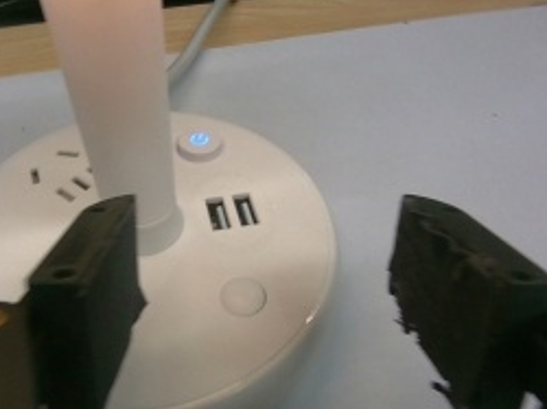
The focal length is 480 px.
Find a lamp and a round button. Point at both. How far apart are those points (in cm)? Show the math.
Lamp: at (237, 241), depth ≈ 13.6 cm
Round button: at (243, 296), depth ≈ 12.5 cm
Gap in the image plane ≈ 1.4 cm
Depth gap = 13.6 − 12.5 = 1.1 cm
Total distance = √(gap in the image plane² + depth gap²) = √(1.4² + 1.1²) = 1.8 cm
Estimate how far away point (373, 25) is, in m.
0.316
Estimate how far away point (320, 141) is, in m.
0.212
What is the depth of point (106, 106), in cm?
9.9
